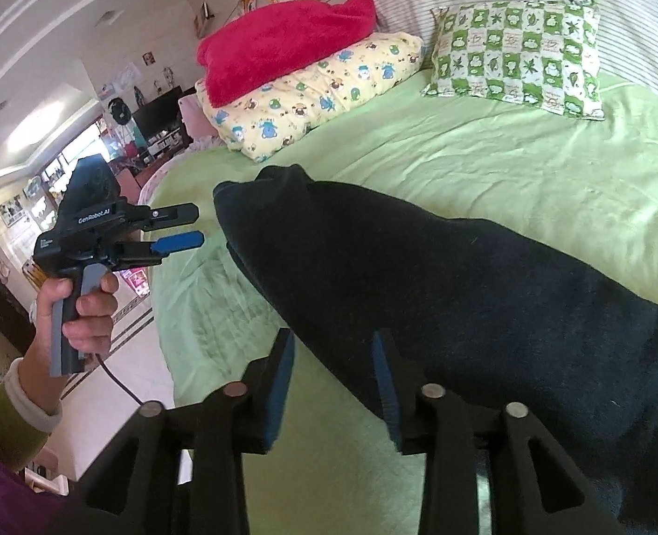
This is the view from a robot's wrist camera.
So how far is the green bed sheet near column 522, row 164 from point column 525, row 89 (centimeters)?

roughly 19.9 centimeters

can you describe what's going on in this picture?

a dark piece of fabric is spread across a bed with a light green sheet, with patterned pillows and a bright pinkish-red fuzzy item near the top. black gripper jaws show at the bottom, and on the left a hand is holding another black gripper device. the rest of the room, with a bright window, is visible in the background.

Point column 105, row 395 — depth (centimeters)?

Estimated at 133.1 centimeters.

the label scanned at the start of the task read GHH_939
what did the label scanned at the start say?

the label read GHH_939.

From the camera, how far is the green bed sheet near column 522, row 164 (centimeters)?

Roughly 24.5 centimeters.

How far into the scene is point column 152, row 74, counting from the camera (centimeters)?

I'd estimate 190.9 centimeters.

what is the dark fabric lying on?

a bed with a green sheet

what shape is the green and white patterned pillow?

roughly rectangular

